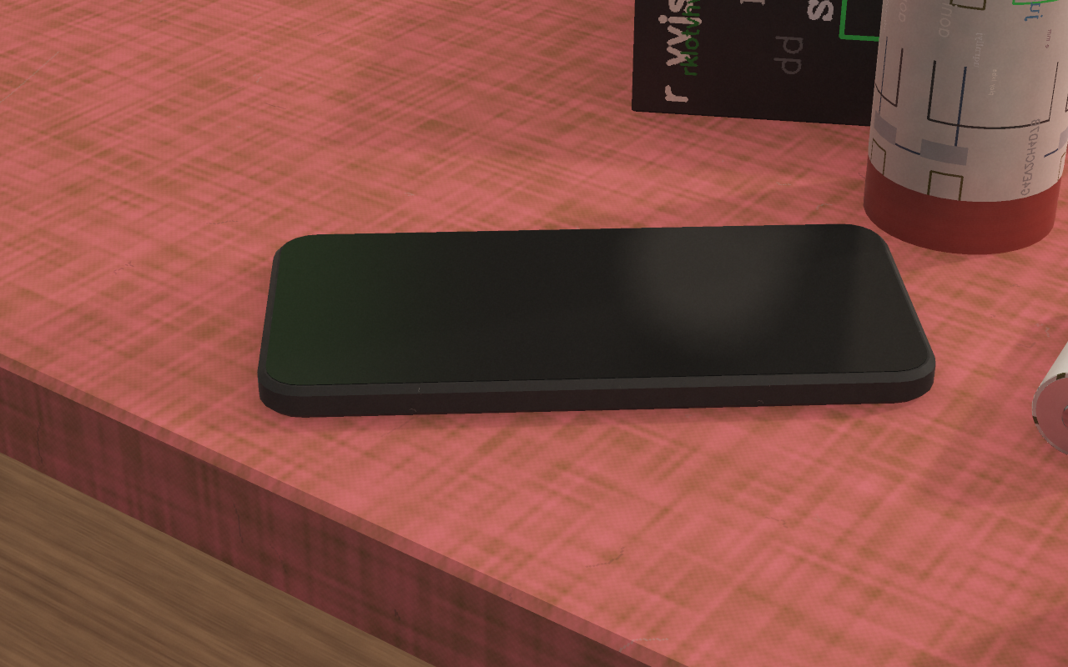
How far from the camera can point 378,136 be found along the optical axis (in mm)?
550

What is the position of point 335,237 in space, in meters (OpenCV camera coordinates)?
(-0.049, -0.024, 0.481)

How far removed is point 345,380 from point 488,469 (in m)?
0.039

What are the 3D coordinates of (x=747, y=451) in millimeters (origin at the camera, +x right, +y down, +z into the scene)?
(46, 25, 416)

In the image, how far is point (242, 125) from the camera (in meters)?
0.556

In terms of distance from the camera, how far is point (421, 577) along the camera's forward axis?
389 millimetres

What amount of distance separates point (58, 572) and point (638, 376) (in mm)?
1422

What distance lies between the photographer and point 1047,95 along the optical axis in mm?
472

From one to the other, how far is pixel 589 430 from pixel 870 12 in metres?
0.178

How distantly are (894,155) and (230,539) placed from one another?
192 mm

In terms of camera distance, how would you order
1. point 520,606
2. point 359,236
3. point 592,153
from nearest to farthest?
point 520,606, point 359,236, point 592,153

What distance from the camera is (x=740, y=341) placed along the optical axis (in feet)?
1.440

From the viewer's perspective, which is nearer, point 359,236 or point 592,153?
point 359,236

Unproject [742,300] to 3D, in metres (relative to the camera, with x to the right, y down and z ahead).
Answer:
(0.049, -0.008, 0.455)

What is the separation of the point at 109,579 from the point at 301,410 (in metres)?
1.381

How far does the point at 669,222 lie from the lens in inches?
19.91

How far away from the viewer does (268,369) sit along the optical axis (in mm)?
428

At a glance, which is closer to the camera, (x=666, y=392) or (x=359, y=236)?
(x=666, y=392)

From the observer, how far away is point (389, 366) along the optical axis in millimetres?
430

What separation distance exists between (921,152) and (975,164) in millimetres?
14

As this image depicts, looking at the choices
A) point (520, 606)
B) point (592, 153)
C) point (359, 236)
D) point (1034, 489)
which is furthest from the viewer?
point (592, 153)

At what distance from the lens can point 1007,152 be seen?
1.563ft

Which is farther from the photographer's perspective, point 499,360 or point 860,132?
point 860,132
